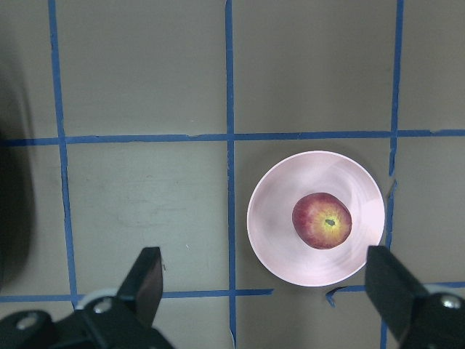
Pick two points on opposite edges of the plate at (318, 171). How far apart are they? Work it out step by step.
Physical size ≈ 19.7 cm
Endpoints: (276, 275), (354, 160)
Size in the image = √((354 - 276)² + (275 - 160)²) = 139 px
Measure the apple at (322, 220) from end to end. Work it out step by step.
Physical size ≈ 7.3 cm
Endpoints: (297, 233), (347, 208)
Size in the image = √((347 - 297)² + (233 - 208)²) = 56 px
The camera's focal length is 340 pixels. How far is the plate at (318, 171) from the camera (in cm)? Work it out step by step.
Distance from the camera = focal length · physical size / size in the image = 340 · 19.7 / 139 = 48.2 cm
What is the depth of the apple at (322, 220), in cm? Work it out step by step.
Distance from the camera = focal length · physical size / size in the image = 340 · 7.3 / 56 = 44.3 cm
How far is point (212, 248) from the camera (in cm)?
50.9
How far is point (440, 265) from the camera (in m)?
0.528
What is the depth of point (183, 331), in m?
0.524
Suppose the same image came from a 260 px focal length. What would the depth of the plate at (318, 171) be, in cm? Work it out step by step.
Distance from the camera = focal length · physical size / size in the image = 260 · 19.7 / 139 = 36.8 cm
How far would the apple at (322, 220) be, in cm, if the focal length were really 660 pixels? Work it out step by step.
Distance from the camera = focal length · physical size / size in the image = 660 · 7.3 / 56 = 86.0 cm
